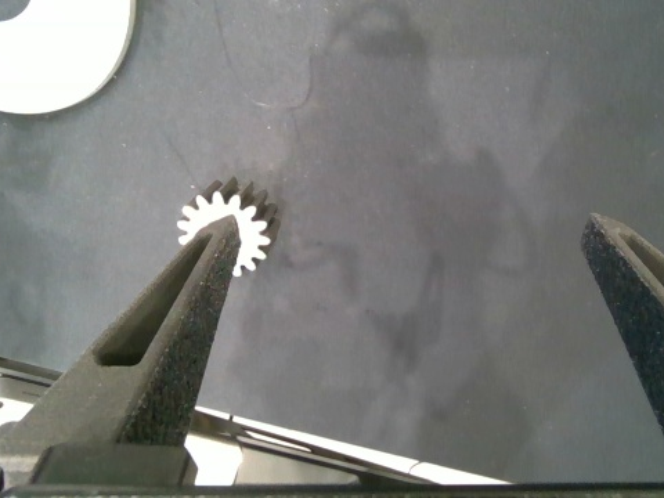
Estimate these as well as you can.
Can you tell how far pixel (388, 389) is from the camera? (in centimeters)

32.5 centimeters.

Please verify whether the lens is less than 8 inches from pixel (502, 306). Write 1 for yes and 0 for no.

0

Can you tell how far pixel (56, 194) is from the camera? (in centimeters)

28.4 centimeters.

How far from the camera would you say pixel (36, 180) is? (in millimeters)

281 millimeters.

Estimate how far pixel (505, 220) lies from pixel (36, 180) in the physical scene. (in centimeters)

28.1 centimeters.

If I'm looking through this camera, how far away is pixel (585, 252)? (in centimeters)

12.1 centimeters.

